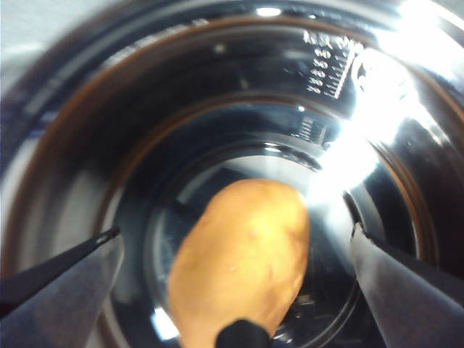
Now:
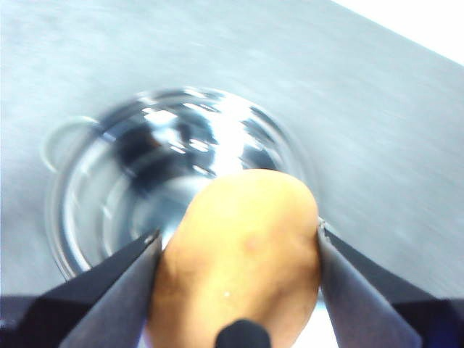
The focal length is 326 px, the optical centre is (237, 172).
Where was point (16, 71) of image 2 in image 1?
out of view
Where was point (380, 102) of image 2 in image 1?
out of view
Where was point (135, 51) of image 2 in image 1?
out of view
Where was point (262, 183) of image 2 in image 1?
moved
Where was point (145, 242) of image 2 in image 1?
on the gripper
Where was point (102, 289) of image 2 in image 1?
on the gripper
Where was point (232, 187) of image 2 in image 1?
moved
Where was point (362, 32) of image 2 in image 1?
out of view
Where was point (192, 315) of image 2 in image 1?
moved
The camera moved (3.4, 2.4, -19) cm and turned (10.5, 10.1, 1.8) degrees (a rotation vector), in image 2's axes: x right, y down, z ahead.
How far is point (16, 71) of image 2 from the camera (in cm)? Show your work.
Same point in image 1: out of view, so can't triangulate
Estimated depth ≈ 51.7 cm
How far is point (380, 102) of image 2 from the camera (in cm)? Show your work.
Same point in image 1: out of view, so can't triangulate
Estimated depth ≈ 51.4 cm
